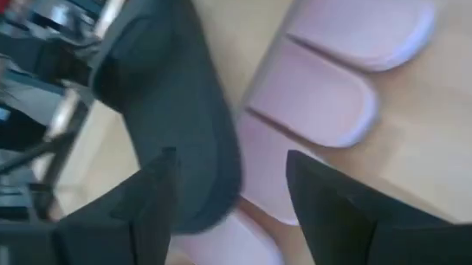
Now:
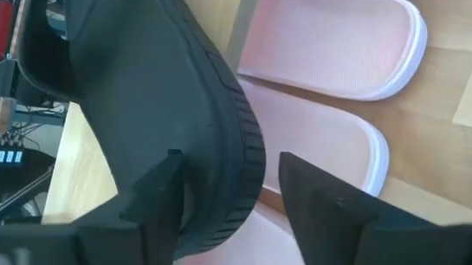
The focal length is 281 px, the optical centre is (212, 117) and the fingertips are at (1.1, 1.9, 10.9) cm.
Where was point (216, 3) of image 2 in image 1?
[238, 66]
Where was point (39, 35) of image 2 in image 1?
[106, 66]
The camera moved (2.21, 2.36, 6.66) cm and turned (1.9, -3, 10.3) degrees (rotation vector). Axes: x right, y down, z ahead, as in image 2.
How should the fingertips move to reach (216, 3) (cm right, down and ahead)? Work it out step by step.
In image 1: (238, 66)
Lens distortion: small
Corrected for the turn = (238, 66) rotated by (-1.9, 3, -10.3) degrees = (244, 70)
Shift in y = 70 − 3 = 67 px
Pixels from centre = 70 − 117 = -47 px
Depth = (focal length × move down − pixels from centre × move ahead) ÷ shift = (281 × 2.36 − (-47) × 6.66) ÷ 67 = (663.16 − (-313.02)) ÷ 67 = 976.18 ÷ 67 = 14.6 cm
Right of the camera = (x − centre x) × depth ÷ focal length = (216 − 212) × 14.6 ÷ 281 = 0.2 cm
Down from the camera = (y − centre y) × depth ÷ focal length = (3 − 117) × 14.6 ÷ 281 = -5.9 cm
From the fingertips = (right, down, depth) − fingertips = (0.2, -5.9, 14.6) − (1.1, 1.9, 10.9) = (-0.9, -7.8, 3.7) cm
Between the fingers? no
